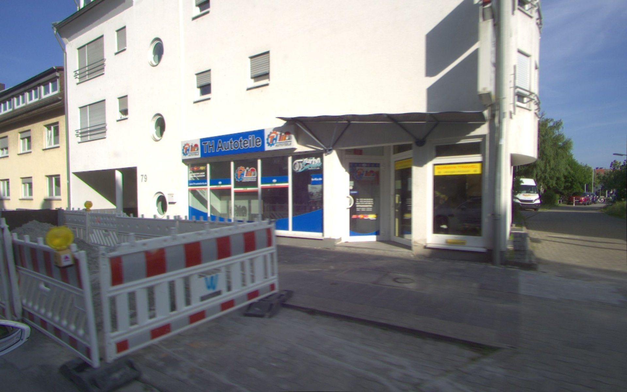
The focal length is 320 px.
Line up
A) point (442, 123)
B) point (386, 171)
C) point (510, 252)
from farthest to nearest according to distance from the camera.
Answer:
point (386, 171)
point (510, 252)
point (442, 123)

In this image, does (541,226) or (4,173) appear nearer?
(541,226)

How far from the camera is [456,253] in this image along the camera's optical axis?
6726 millimetres

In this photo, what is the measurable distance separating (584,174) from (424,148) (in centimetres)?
4800

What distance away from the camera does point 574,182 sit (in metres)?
41.6

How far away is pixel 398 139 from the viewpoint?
7.31m

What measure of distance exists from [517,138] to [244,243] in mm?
8986

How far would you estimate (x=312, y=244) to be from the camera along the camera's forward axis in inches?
339

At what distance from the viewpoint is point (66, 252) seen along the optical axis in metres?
2.67

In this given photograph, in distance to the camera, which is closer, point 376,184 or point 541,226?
point 376,184

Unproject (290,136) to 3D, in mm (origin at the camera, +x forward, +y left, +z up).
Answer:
(8681, 645, 1711)

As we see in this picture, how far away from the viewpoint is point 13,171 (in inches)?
825

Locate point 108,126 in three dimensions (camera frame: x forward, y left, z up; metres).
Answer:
(14.14, 9.07, 3.20)

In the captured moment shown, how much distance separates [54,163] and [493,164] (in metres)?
21.2

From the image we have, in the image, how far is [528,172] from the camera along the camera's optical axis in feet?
131

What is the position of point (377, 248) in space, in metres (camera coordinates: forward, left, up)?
(7.59, -1.51, -1.07)

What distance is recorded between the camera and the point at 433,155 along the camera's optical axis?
7.01m

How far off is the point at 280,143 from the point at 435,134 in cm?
404

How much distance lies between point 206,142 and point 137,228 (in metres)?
4.70

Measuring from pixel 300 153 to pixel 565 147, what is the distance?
43192mm

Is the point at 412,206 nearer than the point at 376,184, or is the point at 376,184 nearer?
the point at 412,206

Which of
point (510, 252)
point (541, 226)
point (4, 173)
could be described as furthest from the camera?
point (4, 173)

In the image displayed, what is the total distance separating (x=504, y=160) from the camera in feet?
20.5
